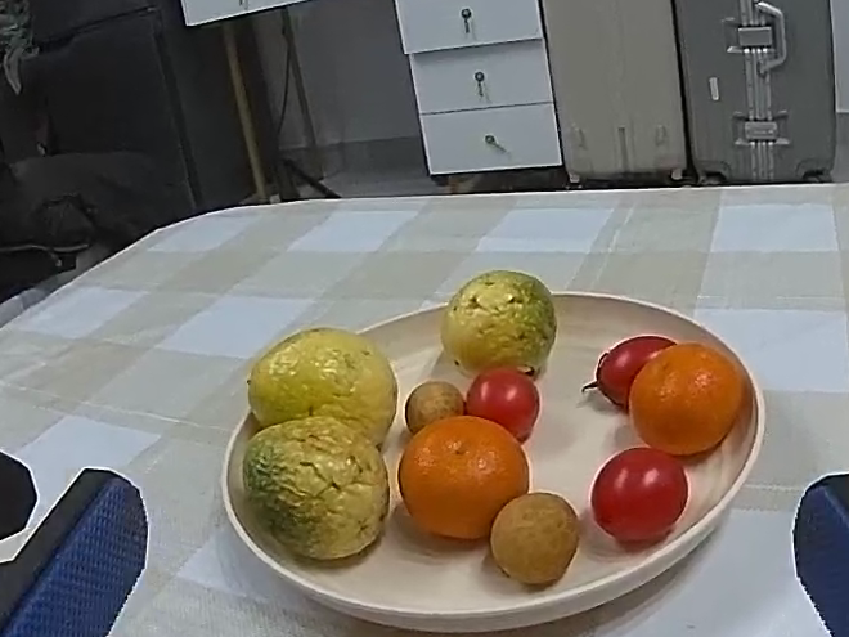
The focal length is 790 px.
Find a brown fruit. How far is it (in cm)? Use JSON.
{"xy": [537, 528], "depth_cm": 22.4}
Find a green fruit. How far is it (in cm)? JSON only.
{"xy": [315, 480], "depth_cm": 23.6}
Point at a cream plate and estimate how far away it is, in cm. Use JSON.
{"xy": [416, 579], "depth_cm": 24.1}
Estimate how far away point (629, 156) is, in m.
1.83
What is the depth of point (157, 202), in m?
1.05
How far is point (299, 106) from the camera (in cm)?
243.5
